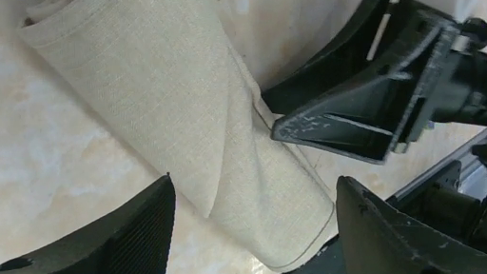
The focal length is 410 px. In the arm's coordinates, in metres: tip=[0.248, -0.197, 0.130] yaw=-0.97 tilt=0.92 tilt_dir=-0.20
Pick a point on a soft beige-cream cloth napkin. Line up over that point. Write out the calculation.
Soft beige-cream cloth napkin: at (124, 29)
Going straight down, the gripper lands at: (126, 130)
Gap right in the image ≈ -0.005 m
Gap up in the image ≈ 0.053 m
Image right, in the arm's axes = (cos(yaw), sin(yaw)) = (cos(-0.97), sin(-0.97)) = (0.565, -0.825)
Image up, in the arm's axes = (-sin(yaw), cos(yaw)) = (0.825, 0.565)
Move = gap right × image right + gap up × image up = -0.005 × (0.565, -0.825) + 0.053 × (0.825, 0.565) = (0.041, 0.034) m
New position = tip + move = (0.248, -0.197) + (0.041, 0.034) = (0.289, -0.163) m
Distance to move = √(0.041² + 0.034²) = 0.053 m
Lined up to begin with (within 0.02 m)? 0.053 ≥ 0.02, so no
